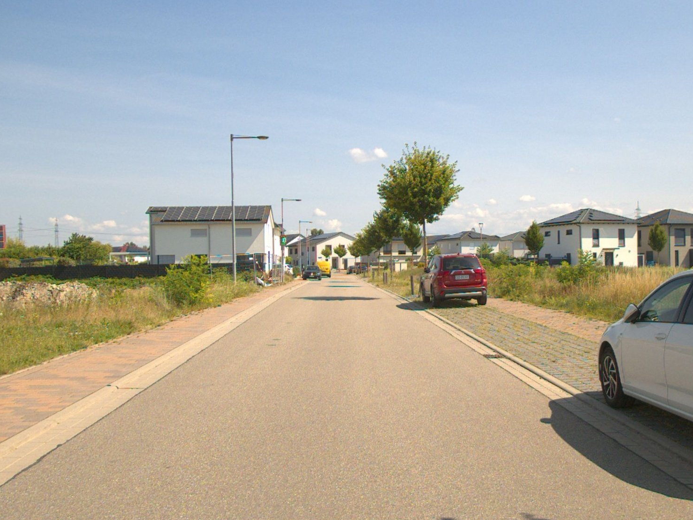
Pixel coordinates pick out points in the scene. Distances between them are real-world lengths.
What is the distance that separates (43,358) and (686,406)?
9.30 m

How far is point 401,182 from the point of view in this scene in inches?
1182

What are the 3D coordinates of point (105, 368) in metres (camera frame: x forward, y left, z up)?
(10.89, 3.40, -1.47)

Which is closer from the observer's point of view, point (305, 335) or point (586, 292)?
point (305, 335)

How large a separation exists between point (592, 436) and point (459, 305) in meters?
17.9

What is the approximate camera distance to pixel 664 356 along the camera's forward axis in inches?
258

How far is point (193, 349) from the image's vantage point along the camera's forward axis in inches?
525

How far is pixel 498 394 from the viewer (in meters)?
8.78

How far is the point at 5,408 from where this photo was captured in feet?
26.2

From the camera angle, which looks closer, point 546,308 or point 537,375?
point 537,375

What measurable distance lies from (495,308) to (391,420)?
51.3ft

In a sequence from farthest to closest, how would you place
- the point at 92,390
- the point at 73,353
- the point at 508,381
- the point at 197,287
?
the point at 197,287 > the point at 73,353 > the point at 508,381 > the point at 92,390

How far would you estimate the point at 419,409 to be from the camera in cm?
795

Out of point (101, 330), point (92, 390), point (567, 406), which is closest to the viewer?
point (567, 406)

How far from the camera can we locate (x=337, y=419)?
7406mm

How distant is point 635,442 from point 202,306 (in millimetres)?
18384

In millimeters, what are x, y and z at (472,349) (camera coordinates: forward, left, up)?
(13286, -2238, -1513)

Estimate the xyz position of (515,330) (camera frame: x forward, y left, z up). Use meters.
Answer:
(16.10, -3.63, -1.45)

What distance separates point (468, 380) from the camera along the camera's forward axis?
9.77 m

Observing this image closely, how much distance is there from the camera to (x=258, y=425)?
23.4ft

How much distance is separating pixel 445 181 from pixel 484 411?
76.4 ft

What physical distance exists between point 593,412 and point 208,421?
3.90 metres

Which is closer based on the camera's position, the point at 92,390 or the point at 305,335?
the point at 92,390
